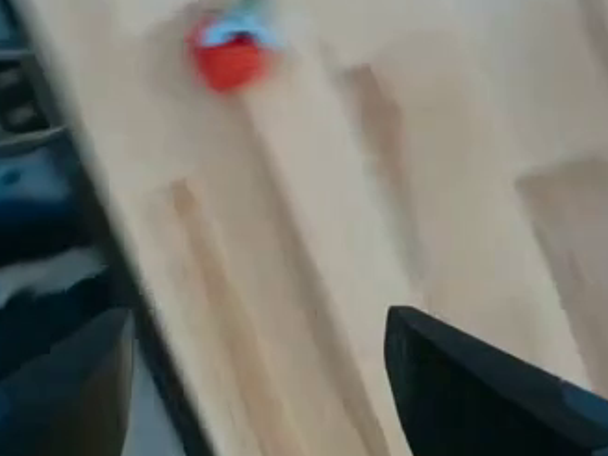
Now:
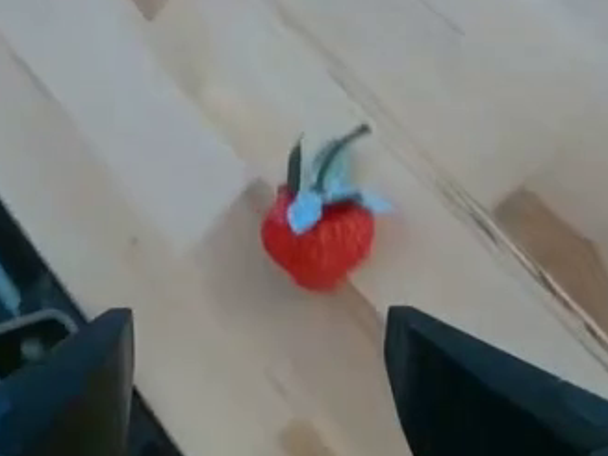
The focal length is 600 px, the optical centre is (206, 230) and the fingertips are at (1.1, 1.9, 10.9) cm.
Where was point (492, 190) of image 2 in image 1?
[350, 58]
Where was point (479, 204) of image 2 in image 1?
[339, 64]
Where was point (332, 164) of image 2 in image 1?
[252, 6]
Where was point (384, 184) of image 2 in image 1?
[284, 30]
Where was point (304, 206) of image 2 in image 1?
[220, 30]
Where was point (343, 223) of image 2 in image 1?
[239, 50]
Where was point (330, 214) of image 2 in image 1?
[232, 40]
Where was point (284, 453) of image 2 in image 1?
[167, 196]
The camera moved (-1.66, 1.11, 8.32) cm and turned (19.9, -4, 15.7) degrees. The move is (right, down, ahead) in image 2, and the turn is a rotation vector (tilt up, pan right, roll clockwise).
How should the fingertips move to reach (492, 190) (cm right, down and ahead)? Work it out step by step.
Match in image 1: (350, 58)
Lens distortion: small
Corrected for the turn = (350, 58) rotated by (-19.9, 4, -15.7) degrees = (364, 231)
Disparity in x = 364 - 492 = -128 px
Pixels from centre = 364 - 206 = 158 px
Depth = (focal length * move right - pixels from centre * move ahead) / disparity = (600 * (-1.66) - 158 * 8.32) / (-128) = (-996 - 1314.56) / (-128) = -2310.56 / (-128) = 18.1 cm
Right of the camera = (x - centre x) * depth / focal length = (492 - 206) * 18.1 / 600 = 8.6 cm
Down from the camera = (y - centre y) * depth / focal length = (190 - 230) * 18.1 / 600 = -1.2 cm
Offset = (right, down, depth) - fingertips = (8.6, -1.2, 18.1) - (1.1, 1.9, 10.9) = (7.5, -3.1, 7.2) cm
Between the fingers? no
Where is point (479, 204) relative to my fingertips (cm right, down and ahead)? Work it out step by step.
Match in image 1: (339, 64)
Lens distortion: small
Corrected for the turn = (339, 64) rotated by (-19.9, 4, -15.7) degrees = (356, 239)
Disparity in x = 356 - 479 = -123 px
Pixels from centre = 356 - 206 = 150 px
Depth = (focal length * move right - pixels from centre * move ahead) / disparity = (600 * (-1.66) - 150 * 8.32) / (-123) = (-996 - 1248) / (-123) = -2244 / (-123) = 18.2 cm
Right of the camera = (x - centre x) * depth / focal length = (479 - 206) * 18.2 / 600 = 8.3 cm
Down from the camera = (y - centre y) * depth / focal length = (204 - 230) * 18.2 / 600 = -0.8 cm
Offset = (right, down, depth) - fingertips = (8.3, -0.8, 18.2) - (1.1, 1.9, 10.9) = (7.2, -2.7, 7.3) cm
Between the fingers? no
